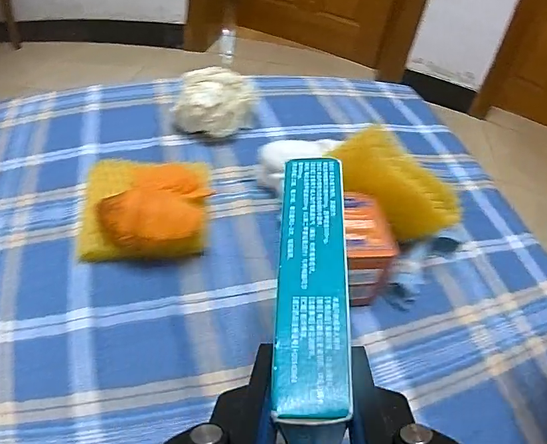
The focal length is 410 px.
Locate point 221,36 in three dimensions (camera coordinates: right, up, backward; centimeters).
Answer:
(-28.0, 94.0, -191.1)

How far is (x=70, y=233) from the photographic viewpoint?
0.237m

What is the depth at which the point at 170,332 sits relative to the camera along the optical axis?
0.201 meters

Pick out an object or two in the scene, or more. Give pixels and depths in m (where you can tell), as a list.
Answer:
- orange box (372, 245): 0.196 m
- white crumpled wad (212, 101): 0.293 m
- yellow mesh sleeve (395, 184)
- blue checked tablecloth (23, 344): 0.182 m
- long teal carton (312, 278): 0.110 m

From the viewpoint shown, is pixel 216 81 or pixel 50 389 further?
pixel 216 81

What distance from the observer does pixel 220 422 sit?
8.2cm

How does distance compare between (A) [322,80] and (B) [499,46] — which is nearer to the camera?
(A) [322,80]

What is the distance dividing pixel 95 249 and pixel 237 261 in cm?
8.4

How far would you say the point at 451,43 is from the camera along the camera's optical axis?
1491mm

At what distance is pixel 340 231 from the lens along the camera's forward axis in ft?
0.390

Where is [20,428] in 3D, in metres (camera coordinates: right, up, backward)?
(-0.126, -0.095, -0.151)

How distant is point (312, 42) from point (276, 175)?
6.083 ft

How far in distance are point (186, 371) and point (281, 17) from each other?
202.3cm

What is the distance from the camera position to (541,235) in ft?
3.826

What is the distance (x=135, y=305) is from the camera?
0.209 meters

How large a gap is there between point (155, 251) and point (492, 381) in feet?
0.666

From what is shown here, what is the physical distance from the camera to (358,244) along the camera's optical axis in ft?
0.643

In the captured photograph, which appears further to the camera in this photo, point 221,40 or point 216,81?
point 221,40
